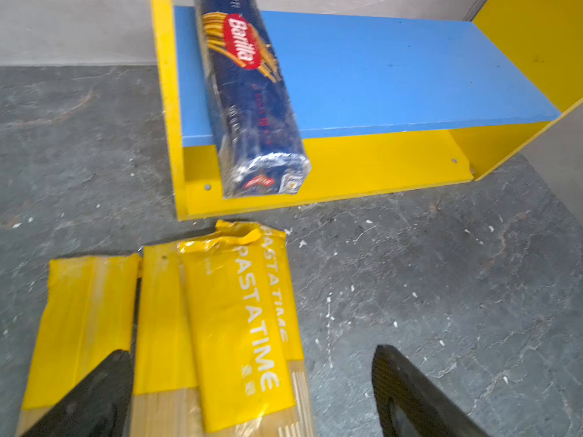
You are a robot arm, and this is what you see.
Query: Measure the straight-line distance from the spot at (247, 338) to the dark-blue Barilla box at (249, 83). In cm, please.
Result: 21.0 cm
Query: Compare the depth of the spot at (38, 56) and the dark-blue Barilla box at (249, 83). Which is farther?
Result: the spot at (38, 56)
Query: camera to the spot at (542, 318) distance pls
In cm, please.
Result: 44.7 cm
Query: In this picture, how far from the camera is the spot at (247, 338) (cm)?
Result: 27.0 cm
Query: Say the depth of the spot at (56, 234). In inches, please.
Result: 12.0 in
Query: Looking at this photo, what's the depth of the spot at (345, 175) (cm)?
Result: 45.6 cm
